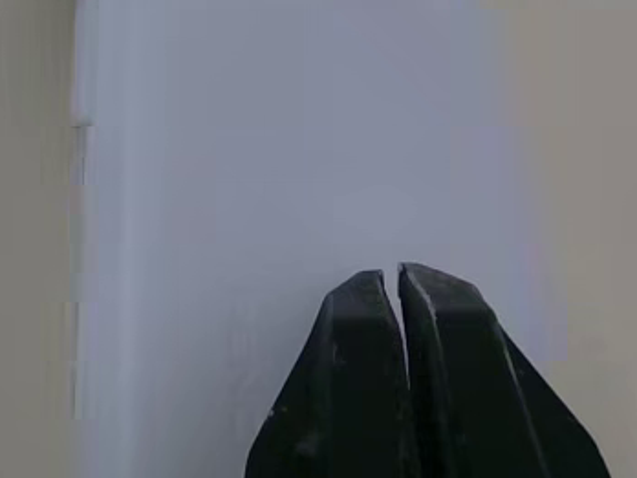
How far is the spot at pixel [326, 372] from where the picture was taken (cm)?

Around 7.0 centimetres.

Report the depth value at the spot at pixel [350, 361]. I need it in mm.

Around 71 millimetres.

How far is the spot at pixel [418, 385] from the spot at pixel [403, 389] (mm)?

Around 5 millimetres.

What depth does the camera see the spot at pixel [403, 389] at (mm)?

Around 69 millimetres.

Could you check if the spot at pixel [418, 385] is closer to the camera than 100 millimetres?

Yes.

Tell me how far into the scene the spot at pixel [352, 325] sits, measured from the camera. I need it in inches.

Around 3.0 inches.

